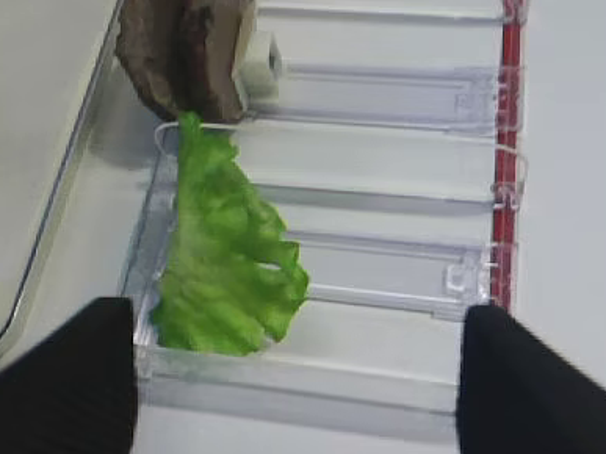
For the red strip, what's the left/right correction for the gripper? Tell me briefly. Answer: Close to 9.7 cm right.
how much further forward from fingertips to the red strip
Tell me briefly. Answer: About 23.4 cm, forward only.
